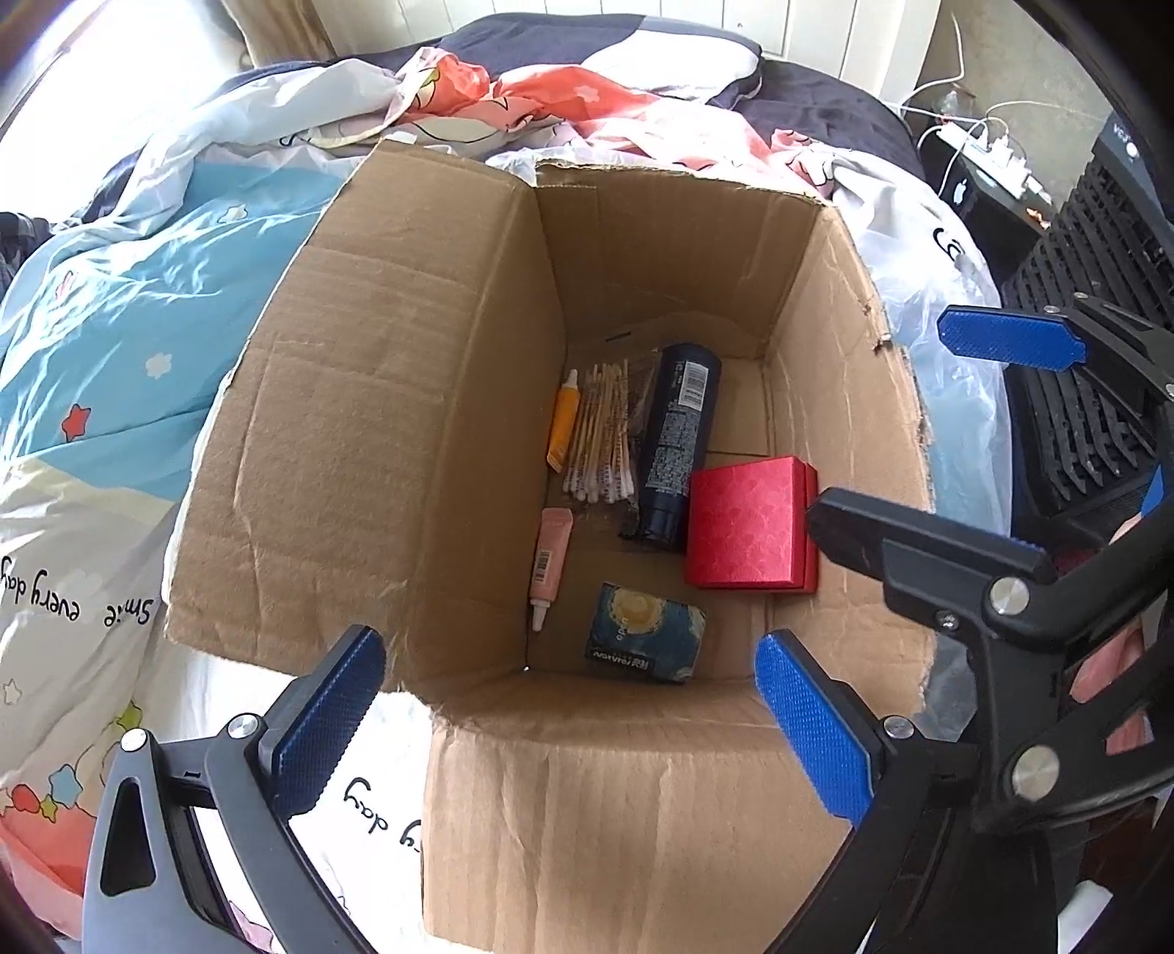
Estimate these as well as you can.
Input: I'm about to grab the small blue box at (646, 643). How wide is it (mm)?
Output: 46
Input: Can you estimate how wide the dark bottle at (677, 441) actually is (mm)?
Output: 40
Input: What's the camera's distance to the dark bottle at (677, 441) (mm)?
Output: 268
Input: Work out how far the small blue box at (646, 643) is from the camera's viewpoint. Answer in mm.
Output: 244
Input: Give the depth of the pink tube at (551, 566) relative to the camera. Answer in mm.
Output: 271
